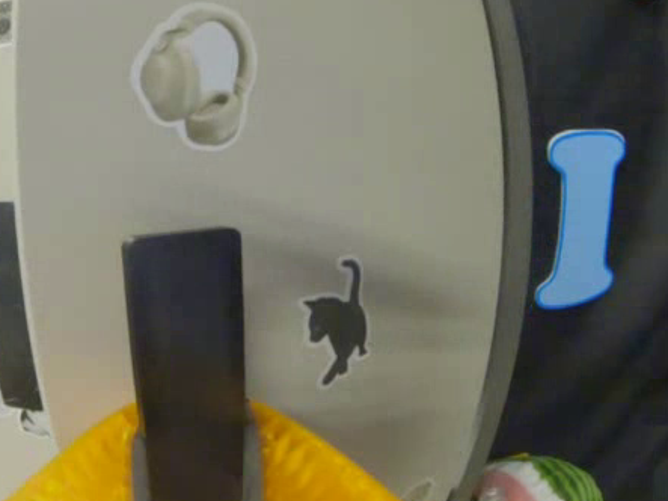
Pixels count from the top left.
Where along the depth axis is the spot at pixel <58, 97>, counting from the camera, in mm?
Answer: 139 millimeters.
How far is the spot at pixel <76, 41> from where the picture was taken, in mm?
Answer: 140 millimeters.
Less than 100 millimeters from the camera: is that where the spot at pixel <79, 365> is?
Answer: No.
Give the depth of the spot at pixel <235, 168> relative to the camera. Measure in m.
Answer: 0.187 meters.
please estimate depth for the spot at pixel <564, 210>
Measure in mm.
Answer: 699 millimeters.
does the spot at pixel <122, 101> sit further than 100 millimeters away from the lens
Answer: Yes.
